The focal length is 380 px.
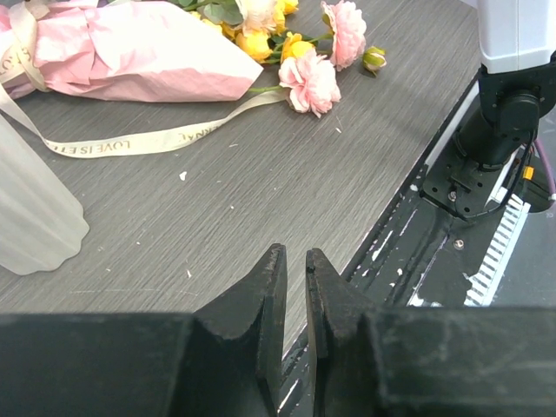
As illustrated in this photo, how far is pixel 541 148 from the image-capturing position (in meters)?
0.446

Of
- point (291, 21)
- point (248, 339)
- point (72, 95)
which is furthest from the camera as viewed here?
point (291, 21)

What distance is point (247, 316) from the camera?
80 millimetres

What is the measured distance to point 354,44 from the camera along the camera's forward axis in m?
0.446

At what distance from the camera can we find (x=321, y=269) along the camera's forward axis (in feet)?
0.377

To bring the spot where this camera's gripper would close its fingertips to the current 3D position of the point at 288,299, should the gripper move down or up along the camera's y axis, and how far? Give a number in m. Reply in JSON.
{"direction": "down", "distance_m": 0.065}

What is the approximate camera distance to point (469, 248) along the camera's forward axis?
1.245 ft

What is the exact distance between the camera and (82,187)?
383mm

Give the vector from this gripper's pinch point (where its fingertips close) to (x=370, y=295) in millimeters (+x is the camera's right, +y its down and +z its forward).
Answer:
(82, 64, 203)

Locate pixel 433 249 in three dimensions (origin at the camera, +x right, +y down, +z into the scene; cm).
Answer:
(16.0, 4.2, 37.7)

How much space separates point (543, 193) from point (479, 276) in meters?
0.147

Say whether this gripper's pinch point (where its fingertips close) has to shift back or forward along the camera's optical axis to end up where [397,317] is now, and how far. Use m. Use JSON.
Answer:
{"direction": "back", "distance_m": 0.116}

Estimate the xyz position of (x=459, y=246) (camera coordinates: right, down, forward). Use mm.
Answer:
(188, 39, 378)

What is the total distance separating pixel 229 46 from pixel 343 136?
15.8 cm

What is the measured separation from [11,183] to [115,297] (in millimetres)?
130

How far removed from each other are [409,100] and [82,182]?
15.37 inches

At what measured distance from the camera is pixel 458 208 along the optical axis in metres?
0.391

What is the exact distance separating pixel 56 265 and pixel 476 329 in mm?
375

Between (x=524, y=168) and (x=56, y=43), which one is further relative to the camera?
(x=524, y=168)

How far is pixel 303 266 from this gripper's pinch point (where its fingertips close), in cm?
21.7

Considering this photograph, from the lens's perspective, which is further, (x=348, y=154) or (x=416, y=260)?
(x=348, y=154)

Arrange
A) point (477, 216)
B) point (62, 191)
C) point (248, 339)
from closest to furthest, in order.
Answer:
point (248, 339)
point (62, 191)
point (477, 216)

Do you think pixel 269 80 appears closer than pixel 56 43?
No

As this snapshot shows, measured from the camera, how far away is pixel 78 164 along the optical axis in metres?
0.395

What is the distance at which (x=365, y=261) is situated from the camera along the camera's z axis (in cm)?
36.7

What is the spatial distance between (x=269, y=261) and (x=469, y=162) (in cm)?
37.1

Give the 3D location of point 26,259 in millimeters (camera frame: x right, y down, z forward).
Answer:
(-200, 41, 309)
